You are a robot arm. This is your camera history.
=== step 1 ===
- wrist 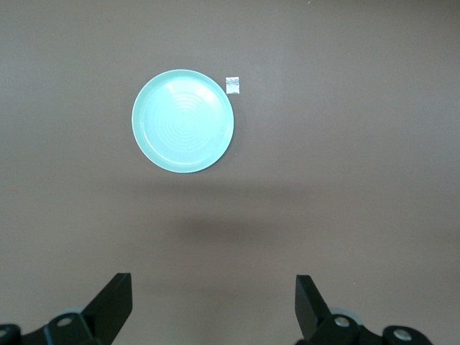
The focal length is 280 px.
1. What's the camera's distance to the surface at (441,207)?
Roughly 55.0 cm.
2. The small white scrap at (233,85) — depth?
Roughly 50.7 cm.
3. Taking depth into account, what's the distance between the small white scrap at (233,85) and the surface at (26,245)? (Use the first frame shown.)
Roughly 51.9 cm.
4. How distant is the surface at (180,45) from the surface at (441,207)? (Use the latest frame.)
Roughly 59.1 cm.
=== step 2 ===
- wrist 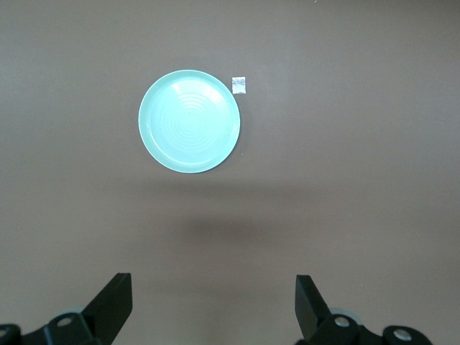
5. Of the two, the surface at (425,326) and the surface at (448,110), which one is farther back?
The surface at (425,326).
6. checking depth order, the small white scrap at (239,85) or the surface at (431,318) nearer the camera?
The small white scrap at (239,85).
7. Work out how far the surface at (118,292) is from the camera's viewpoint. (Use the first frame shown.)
Roughly 13.3 cm.
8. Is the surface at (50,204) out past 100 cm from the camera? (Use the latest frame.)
No.
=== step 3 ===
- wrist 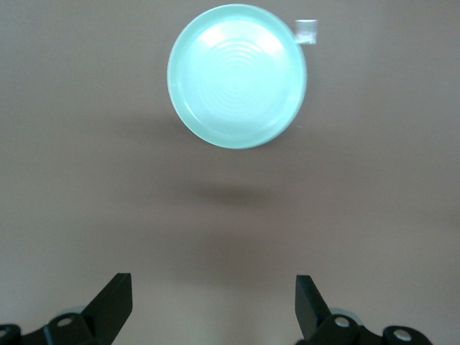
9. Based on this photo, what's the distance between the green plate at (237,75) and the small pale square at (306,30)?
Roughly 10.7 cm.
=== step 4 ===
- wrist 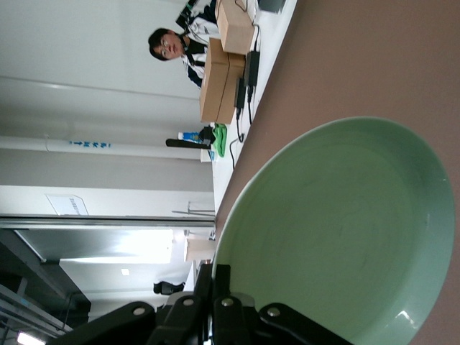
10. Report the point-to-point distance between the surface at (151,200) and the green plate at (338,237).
Roughly 249.5 cm.
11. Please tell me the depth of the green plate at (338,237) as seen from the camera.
Roughly 19.3 cm.
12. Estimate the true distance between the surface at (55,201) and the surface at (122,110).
Roughly 99.3 cm.
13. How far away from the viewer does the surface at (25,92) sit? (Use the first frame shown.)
Roughly 50.6 cm.
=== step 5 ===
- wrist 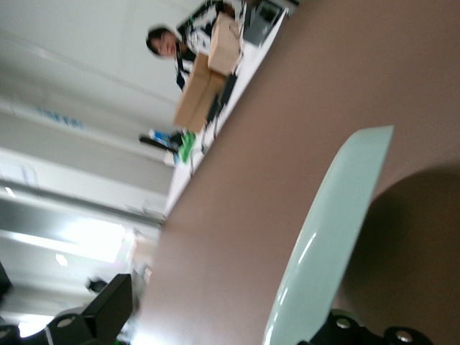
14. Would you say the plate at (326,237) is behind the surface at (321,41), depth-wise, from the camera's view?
No.
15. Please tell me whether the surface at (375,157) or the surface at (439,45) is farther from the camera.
The surface at (439,45).
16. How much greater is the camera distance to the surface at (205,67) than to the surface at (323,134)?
Roughly 73.2 cm.
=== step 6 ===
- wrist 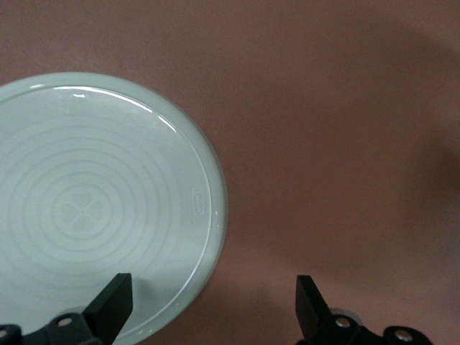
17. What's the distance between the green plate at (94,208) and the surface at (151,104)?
Roughly 7.7 cm.
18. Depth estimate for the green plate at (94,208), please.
Roughly 17.5 cm.
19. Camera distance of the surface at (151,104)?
Roughly 18.7 cm.
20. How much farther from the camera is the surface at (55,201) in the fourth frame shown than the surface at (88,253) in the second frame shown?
185.0 cm.
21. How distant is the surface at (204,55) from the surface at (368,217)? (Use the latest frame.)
Roughly 17.5 cm.
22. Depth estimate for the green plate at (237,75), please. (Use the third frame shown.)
Roughly 38.3 cm.
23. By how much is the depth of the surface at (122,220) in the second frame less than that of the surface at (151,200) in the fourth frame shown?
199.2 cm.
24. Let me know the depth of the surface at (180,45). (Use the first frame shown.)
Roughly 49.4 cm.
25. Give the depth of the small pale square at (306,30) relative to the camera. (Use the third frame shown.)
Roughly 36.5 cm.
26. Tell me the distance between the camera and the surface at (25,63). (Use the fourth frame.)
Roughly 212.0 cm.
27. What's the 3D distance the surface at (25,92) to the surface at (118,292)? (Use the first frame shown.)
Roughly 53.6 cm.
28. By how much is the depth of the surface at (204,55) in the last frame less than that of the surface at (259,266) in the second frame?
36.7 cm.
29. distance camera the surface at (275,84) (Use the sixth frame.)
Roughly 20.9 cm.
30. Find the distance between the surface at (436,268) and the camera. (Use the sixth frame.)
Roughly 22.7 cm.
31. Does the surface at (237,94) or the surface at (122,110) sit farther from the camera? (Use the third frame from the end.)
The surface at (122,110).
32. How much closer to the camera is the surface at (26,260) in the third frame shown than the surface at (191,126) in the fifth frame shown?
71.8 cm.
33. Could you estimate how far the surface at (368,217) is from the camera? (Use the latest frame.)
Roughly 21.7 cm.
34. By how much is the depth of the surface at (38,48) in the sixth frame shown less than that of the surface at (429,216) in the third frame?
27.7 cm.
